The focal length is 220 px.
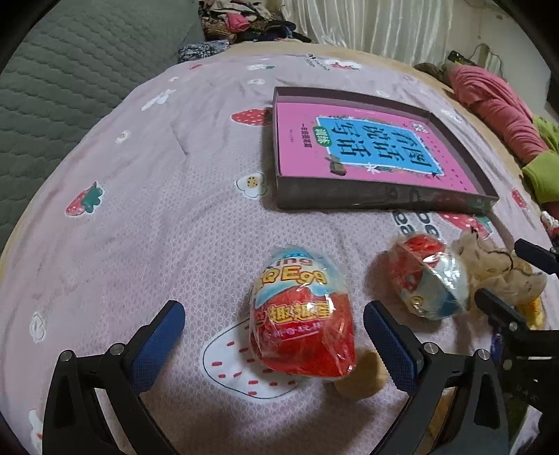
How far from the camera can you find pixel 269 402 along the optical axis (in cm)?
10.0

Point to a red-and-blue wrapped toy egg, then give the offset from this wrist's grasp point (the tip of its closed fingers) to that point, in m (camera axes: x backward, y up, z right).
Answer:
[300, 333], offset (0.047, -0.004, 0.010)

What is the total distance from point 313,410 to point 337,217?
15.2cm

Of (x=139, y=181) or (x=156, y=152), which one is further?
(x=156, y=152)

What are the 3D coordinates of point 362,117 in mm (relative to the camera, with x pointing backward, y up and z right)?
(-287, 196, 138)

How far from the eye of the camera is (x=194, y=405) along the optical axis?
3.70 inches

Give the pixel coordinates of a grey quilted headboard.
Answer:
(70, 70)

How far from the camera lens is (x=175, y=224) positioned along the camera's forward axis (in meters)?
0.17

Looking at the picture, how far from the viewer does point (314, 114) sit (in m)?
0.28

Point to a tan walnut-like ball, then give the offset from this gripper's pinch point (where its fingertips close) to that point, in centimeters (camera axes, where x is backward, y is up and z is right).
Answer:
(360, 378), offset (3.5, -4.2, 4.7)

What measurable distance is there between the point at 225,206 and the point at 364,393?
0.17 metres

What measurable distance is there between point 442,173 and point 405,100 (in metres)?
0.26

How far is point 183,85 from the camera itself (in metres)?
0.37

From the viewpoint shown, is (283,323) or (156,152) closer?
(283,323)

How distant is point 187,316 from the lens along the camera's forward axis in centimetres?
12.6

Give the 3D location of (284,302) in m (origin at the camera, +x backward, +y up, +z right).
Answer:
(-0.090, -0.027, 0.004)

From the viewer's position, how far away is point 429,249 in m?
0.11

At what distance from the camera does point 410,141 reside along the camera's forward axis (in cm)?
26.0

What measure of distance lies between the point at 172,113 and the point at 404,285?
0.40 meters

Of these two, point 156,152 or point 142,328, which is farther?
point 156,152
